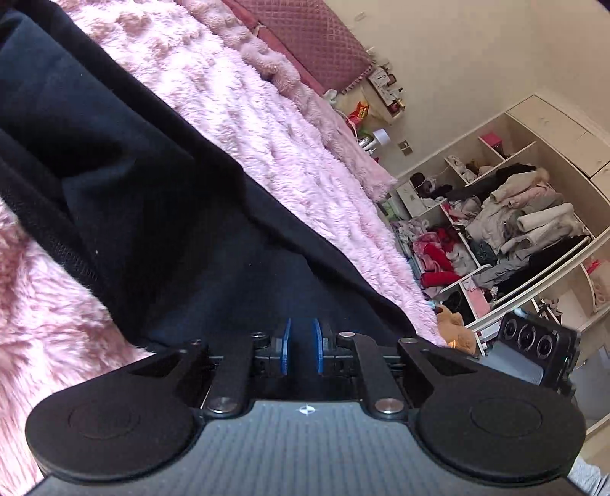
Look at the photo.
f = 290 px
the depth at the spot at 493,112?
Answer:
83.6 inches
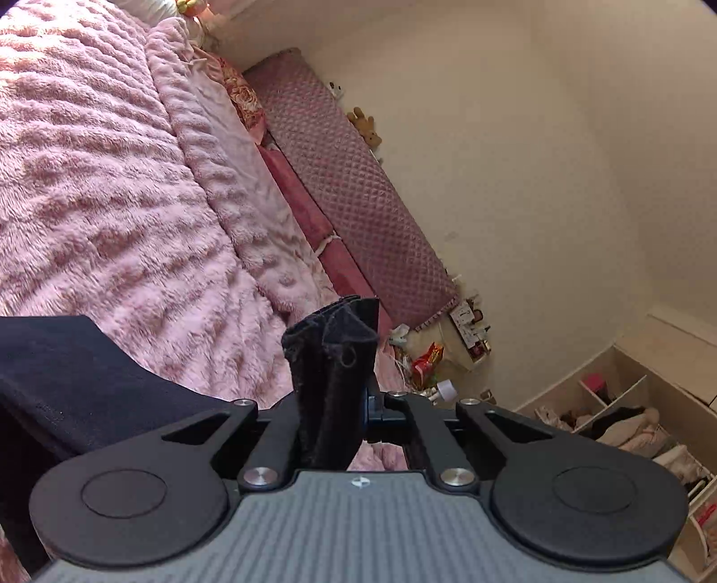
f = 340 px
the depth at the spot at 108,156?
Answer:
14.3 inches
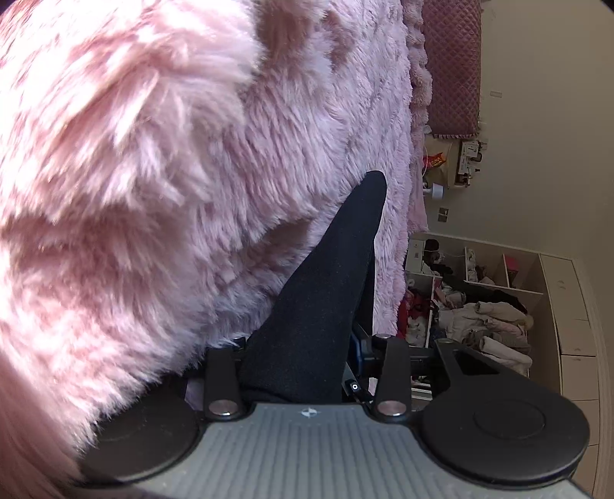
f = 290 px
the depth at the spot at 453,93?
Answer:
61.8 inches
